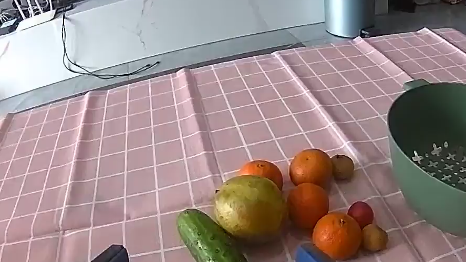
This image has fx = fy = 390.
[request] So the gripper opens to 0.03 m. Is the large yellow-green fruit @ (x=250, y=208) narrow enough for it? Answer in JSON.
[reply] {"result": false}
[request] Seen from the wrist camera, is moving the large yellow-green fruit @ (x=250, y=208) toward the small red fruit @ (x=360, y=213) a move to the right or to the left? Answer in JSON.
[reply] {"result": "right"}
